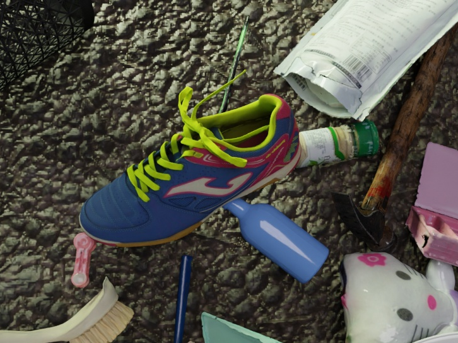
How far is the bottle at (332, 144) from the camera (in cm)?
64.6
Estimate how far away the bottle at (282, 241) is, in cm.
62.1
